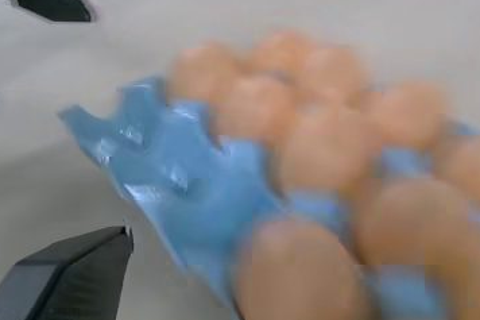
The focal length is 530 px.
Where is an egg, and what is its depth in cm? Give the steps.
Position in the image: (297, 284)
Opposite edges: (235, 271), (365, 294)
Size in the image = sqrt((365 - 235)^2 + (294 - 271)^2) = 132 px
True size: about 4.2 cm
Distance = focal length * true size / size in the image = 530 * 4.2 / 132 = 16.9 cm
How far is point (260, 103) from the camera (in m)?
0.248
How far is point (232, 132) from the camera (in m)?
0.243
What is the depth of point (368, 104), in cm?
25.6
